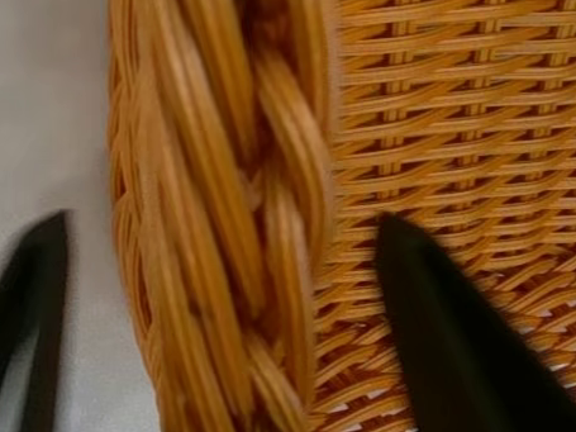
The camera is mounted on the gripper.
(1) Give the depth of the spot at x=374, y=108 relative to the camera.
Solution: About 181 mm.
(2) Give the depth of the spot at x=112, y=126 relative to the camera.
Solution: About 153 mm.
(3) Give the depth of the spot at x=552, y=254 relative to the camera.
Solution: About 234 mm.
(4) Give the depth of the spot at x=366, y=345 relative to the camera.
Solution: About 200 mm.
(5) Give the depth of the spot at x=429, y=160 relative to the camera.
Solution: About 195 mm.
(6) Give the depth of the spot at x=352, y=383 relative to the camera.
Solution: About 194 mm.
